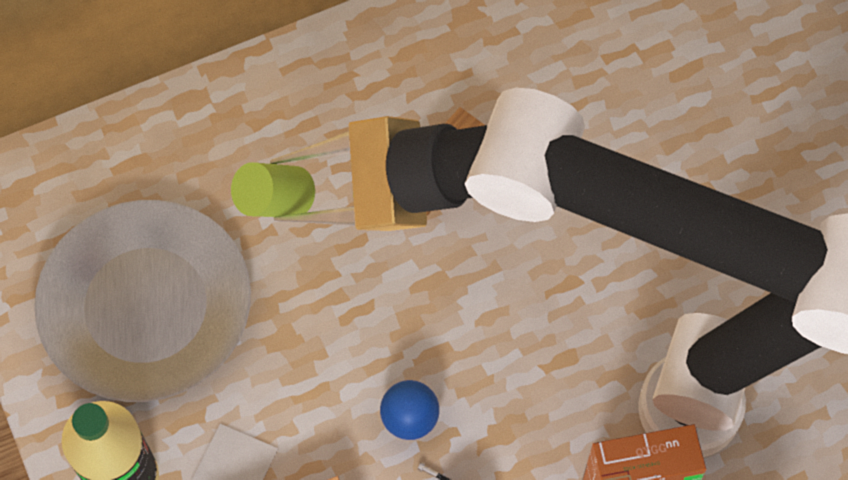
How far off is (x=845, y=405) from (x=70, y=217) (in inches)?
31.03

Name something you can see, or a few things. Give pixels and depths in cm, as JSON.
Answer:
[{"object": "ball", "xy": [409, 410], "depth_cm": 169.6}, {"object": "bottle", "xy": [107, 444], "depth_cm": 158.2}]

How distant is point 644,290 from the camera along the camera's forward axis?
1799mm

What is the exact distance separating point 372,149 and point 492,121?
0.117 m

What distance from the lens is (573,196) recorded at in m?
1.434

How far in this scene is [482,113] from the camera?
1875 mm

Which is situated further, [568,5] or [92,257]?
[568,5]

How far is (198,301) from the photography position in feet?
5.884

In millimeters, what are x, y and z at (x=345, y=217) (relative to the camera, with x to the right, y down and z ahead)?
(-67, -19, 1562)

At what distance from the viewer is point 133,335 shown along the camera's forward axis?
1.780 meters

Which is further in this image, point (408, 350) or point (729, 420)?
point (408, 350)

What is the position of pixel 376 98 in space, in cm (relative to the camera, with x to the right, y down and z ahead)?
(-4.9, -14.6, 188.3)

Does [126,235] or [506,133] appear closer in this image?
[506,133]

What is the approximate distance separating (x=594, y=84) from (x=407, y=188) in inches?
17.55

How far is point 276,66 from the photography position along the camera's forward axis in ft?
6.226

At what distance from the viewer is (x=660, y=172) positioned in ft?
4.663

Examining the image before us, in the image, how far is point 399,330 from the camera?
1785 mm

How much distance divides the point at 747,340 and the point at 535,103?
26.3cm
